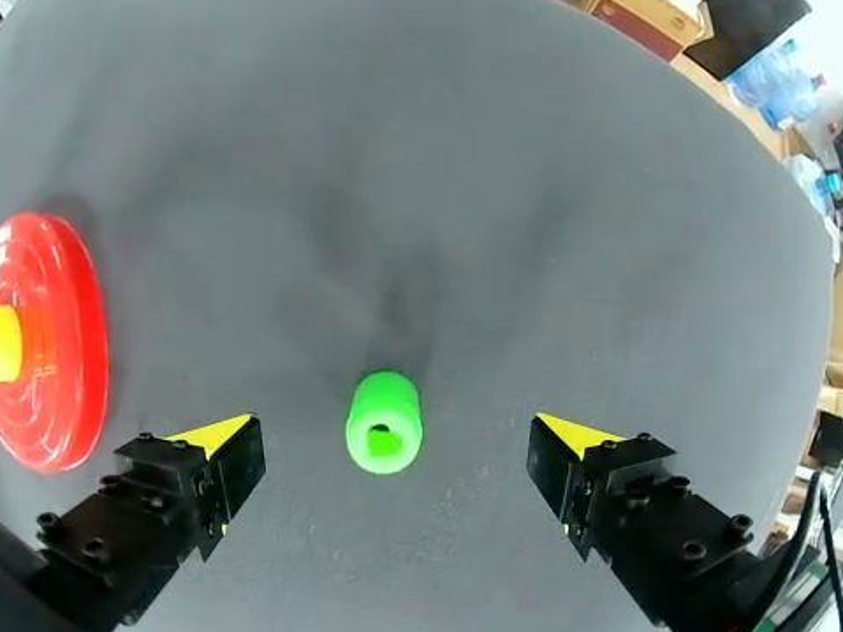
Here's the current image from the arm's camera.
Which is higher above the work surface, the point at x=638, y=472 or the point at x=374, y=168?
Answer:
The point at x=638, y=472.
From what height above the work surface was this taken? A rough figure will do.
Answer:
About 6in.
